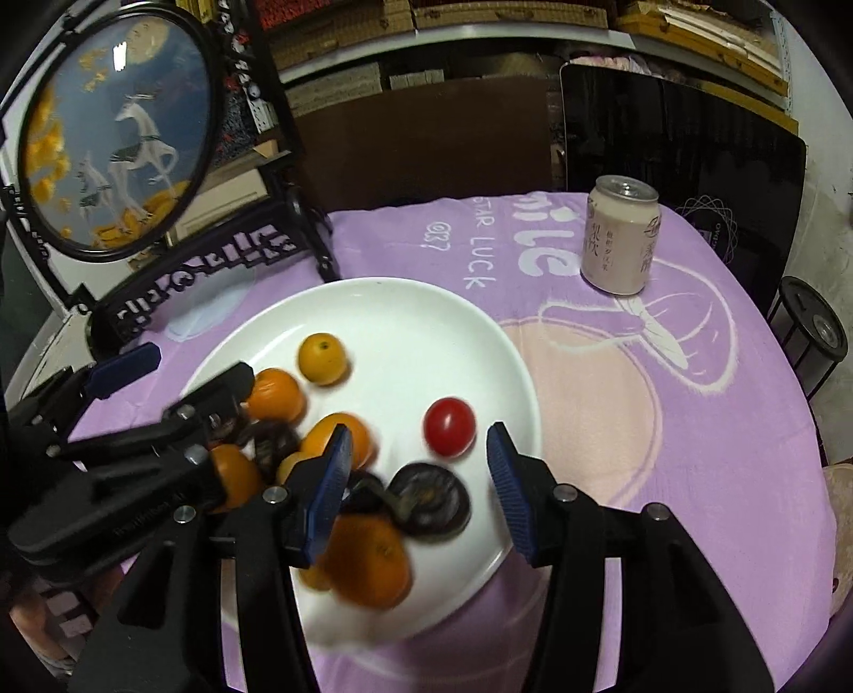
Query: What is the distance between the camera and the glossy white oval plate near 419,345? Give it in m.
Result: 0.23 m
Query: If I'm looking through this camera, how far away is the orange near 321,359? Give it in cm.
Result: 21 cm
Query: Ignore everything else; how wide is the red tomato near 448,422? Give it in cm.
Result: 3 cm
